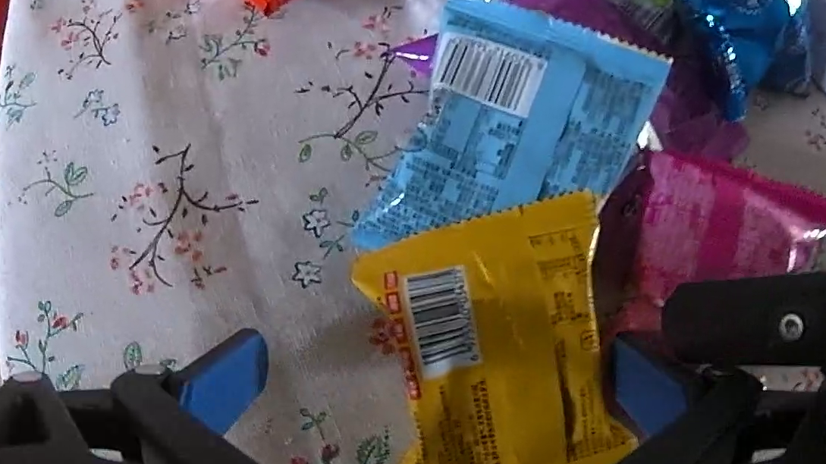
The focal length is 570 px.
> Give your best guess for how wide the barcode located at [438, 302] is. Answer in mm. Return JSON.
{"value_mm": 15}
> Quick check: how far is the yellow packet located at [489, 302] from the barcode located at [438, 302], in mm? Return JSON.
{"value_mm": 12}
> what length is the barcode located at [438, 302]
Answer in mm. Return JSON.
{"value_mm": 25}
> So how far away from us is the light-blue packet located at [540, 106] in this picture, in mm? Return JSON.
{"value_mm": 155}
